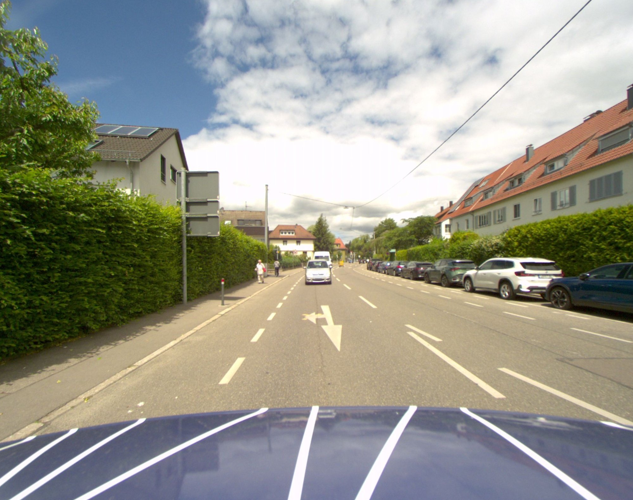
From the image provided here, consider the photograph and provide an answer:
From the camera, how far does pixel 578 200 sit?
21.7m

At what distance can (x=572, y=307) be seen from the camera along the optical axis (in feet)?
27.7

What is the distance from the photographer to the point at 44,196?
4633 mm

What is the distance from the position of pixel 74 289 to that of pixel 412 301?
10.1m

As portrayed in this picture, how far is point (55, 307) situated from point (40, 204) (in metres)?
1.71

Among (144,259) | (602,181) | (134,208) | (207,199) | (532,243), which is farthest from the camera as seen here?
(602,181)

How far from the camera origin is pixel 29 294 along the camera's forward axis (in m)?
4.44

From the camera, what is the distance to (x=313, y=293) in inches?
569

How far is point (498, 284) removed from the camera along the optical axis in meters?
11.5

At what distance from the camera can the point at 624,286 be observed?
7.01 m

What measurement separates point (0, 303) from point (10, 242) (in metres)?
0.85

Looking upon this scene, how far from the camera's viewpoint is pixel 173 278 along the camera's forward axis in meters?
9.06

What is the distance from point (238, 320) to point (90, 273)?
3.78 metres

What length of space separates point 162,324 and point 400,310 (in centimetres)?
697

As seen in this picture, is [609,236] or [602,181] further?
[602,181]

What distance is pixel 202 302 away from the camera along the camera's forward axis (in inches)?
443

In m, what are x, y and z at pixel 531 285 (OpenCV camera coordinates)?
(7.57, 1.27, 10.15)

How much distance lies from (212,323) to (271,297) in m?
5.46

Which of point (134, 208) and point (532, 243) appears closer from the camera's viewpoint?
point (134, 208)

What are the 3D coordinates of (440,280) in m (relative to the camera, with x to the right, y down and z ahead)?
(7.25, 1.83, 16.87)

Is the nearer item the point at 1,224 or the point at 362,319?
the point at 1,224

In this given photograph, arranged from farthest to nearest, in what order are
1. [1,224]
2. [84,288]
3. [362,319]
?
1. [362,319]
2. [84,288]
3. [1,224]

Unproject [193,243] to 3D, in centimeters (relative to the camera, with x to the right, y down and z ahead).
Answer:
(-458, -24, 1080)
